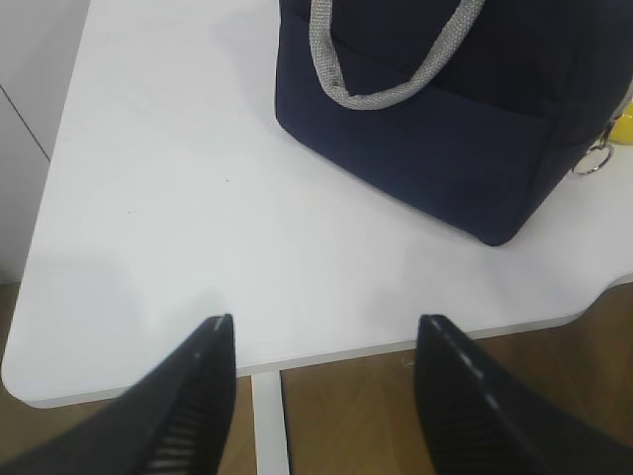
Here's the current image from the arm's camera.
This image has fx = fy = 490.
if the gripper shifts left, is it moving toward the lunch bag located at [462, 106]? no
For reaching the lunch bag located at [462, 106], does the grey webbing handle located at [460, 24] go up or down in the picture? down
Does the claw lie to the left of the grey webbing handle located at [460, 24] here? yes
